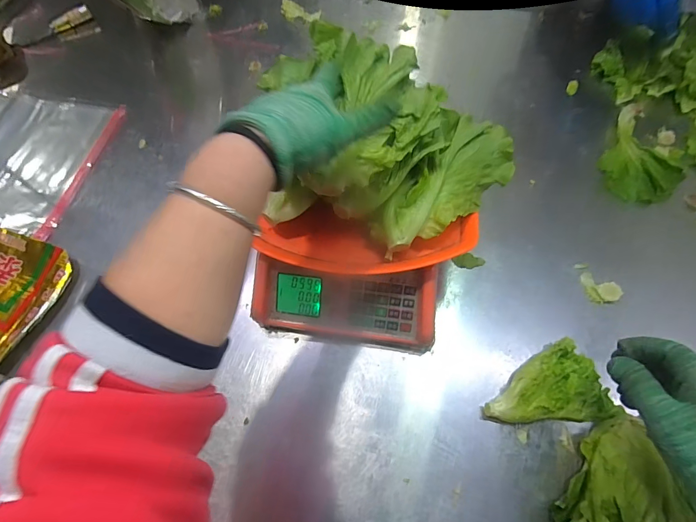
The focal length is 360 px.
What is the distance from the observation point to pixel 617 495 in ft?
1.14

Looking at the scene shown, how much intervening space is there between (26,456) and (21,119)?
2.747 ft

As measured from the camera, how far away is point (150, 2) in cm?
72.2

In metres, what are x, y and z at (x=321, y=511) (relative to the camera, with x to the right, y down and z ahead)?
(-0.030, 0.280, 0.403)

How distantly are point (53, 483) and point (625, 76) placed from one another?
2.802 feet

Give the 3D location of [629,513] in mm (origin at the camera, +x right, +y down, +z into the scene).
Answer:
(263, 236, 336)

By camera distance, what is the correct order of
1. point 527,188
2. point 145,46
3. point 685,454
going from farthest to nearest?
point 145,46 > point 527,188 > point 685,454

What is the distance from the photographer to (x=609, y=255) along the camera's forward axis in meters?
0.51

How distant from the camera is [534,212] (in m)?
0.54

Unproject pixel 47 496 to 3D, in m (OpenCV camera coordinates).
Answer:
(-0.128, 0.100, 0.154)

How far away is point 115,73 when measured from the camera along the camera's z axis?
828 mm

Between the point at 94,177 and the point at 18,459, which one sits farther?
the point at 94,177

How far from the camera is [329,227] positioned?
0.44 metres

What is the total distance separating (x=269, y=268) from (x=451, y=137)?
266 mm

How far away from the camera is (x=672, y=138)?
56.3cm

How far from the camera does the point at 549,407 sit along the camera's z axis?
0.40 m

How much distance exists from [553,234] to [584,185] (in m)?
0.10

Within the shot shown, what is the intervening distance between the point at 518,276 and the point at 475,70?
1.380 feet

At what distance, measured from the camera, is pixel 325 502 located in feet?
1.34

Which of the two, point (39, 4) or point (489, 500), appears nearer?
point (489, 500)

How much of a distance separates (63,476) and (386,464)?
1.139 ft

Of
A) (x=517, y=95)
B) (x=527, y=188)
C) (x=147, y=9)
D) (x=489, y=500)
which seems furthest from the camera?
(x=147, y=9)
